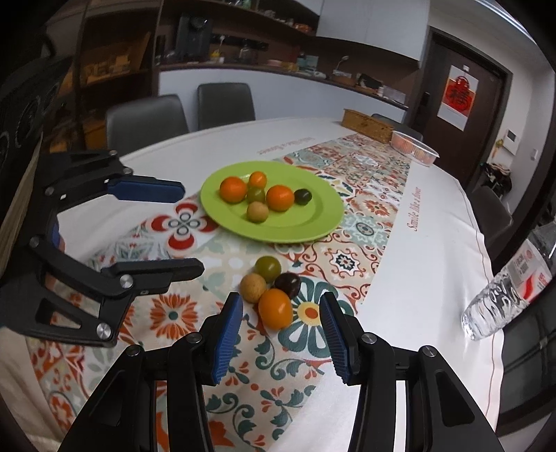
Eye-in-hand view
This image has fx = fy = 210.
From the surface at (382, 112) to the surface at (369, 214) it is 1.730 metres.
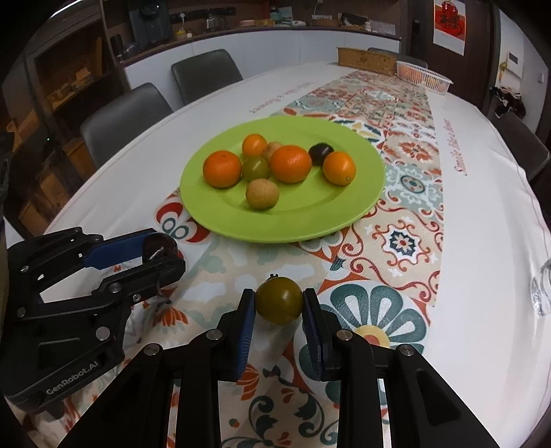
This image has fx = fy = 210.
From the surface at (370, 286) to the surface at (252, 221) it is 0.103 metres.
